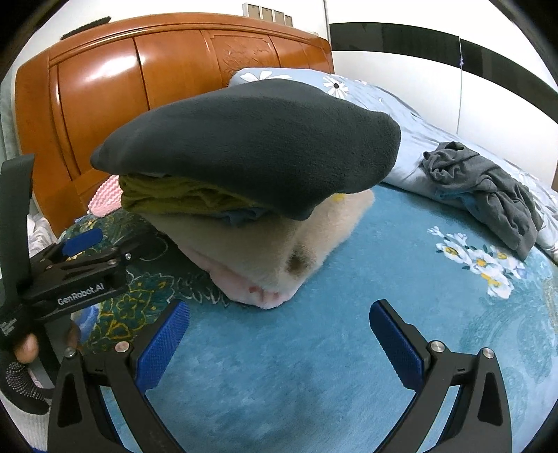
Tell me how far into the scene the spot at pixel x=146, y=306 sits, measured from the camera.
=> 22.4 cm or so.
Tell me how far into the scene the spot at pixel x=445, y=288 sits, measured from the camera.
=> 21.1 cm or so.
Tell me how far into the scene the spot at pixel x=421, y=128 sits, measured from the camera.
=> 82.8 cm or so.
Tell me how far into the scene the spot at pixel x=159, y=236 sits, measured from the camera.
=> 33.5 cm or so.
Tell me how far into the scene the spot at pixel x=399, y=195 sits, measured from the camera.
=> 38.8 cm or so.
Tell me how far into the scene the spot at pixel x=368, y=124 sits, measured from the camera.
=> 10.1 cm or so.
